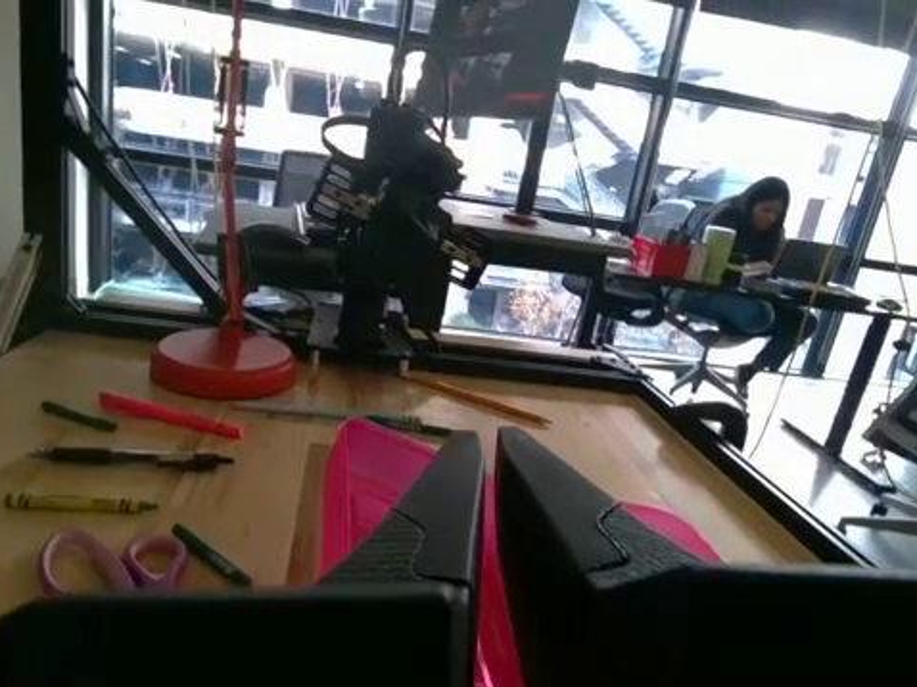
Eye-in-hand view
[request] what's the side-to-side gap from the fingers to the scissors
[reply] 21.8 centimetres left, more or less.
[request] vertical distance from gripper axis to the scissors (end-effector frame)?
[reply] I'd say 17.9 centimetres down.
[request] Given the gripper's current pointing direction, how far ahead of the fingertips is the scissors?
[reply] 21.0 centimetres or so.
